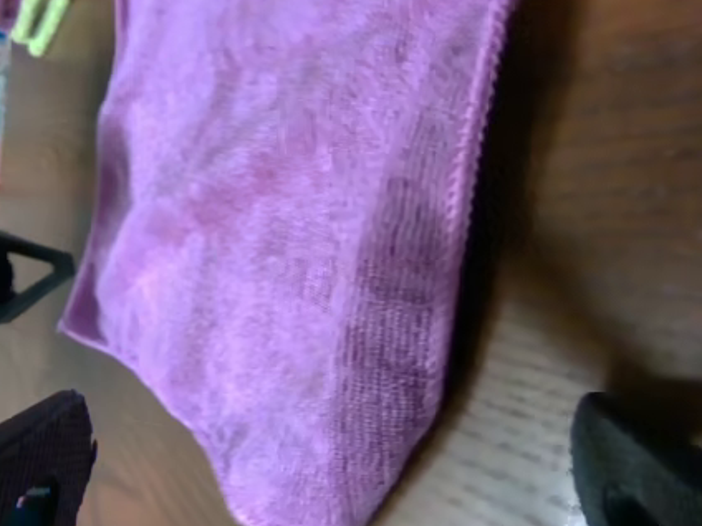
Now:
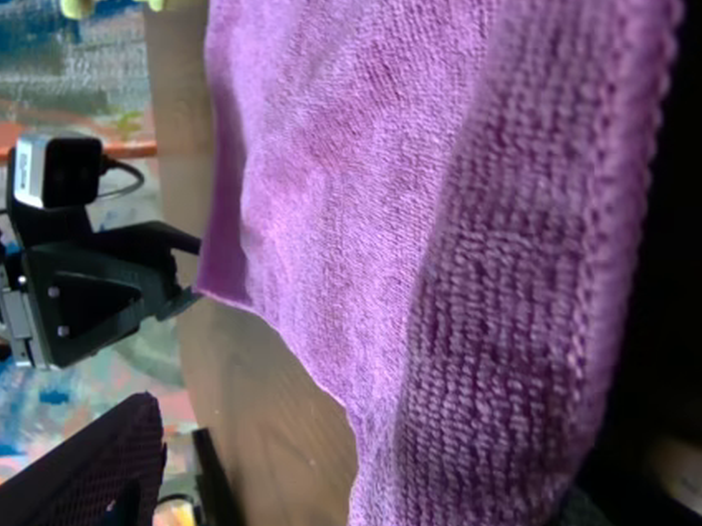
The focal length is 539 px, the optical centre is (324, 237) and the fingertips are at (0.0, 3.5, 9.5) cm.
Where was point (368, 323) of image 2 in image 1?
[226, 355]
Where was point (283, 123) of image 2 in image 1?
[175, 191]
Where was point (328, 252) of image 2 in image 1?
[199, 298]
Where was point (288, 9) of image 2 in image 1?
[193, 105]
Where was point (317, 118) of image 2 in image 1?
[207, 193]
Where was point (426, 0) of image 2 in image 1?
[301, 135]
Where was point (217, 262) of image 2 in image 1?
[78, 305]
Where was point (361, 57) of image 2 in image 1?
[252, 159]
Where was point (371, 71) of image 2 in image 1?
[257, 171]
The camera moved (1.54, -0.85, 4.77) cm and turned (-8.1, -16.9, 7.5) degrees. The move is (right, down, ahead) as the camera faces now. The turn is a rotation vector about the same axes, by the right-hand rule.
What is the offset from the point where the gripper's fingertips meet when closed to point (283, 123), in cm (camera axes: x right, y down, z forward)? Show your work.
In image 1: (175, 191)
Lens distortion: small
With the camera's turn undone = (175, 191) rotated by (8.1, 16.9, -7.5) degrees = (327, 125)
Shift in x = 327 − 283 = 44 px
Pixels from centre = 327 − 324 = 3 px
Depth = (focal length × move right − pixels from centre × move ahead) ÷ shift = (539 × 1.54 − 3 × 4.77) ÷ 44 = (830.06 − 14.31) ÷ 44 = 815.75 ÷ 44 = 18.5 cm
Right of the camera = (x − centre x) × depth ÷ focal length = (283 − 324) × 18.5 ÷ 539 = -1.4 cm
Down from the camera = (y − centre y) × depth ÷ focal length = (123 − 237) × 18.5 ÷ 539 = -3.9 cm
Offset = (right, down, depth) − fingertips = (-1.4, -3.9, 18.5) − (0.0, 3.5, 9.5) = (-1.4, -7.4, 9.0) cm
Would closing now pinch that exact spot? no
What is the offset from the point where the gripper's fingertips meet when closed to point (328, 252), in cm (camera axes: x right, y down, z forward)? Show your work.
In image 1: (199, 298)
Lens distortion: small
With the camera's turn undone = (199, 298) rotated by (8.1, 16.9, -7.5) degrees = (364, 226)
Shift in x = 364 − 328 = 36 px
Pixels from centre = 364 − 324 = 40 px
Depth = (focal length × move right − pixels from centre × move ahead) ÷ shift = (539 × 1.54 − 40 × 4.77) ÷ 36 = (830.06 − 190.8) ÷ 36 = 639.26 ÷ 36 = 17.8 cm
Right of the camera = (x − centre x) × depth ÷ focal length = (328 − 324) × 17.8 ÷ 539 = 0.1 cm
Down from the camera = (y − centre y) × depth ÷ focal length = (252 − 237) × 17.8 ÷ 539 = 0.5 cm
Offset = (right, down, depth) − fingertips = (0.1, 0.5, 17.8) − (0.0, 3.5, 9.5) = (0.1, -3.0, 8.3) cm
Would closing now pinch that exact spot? no
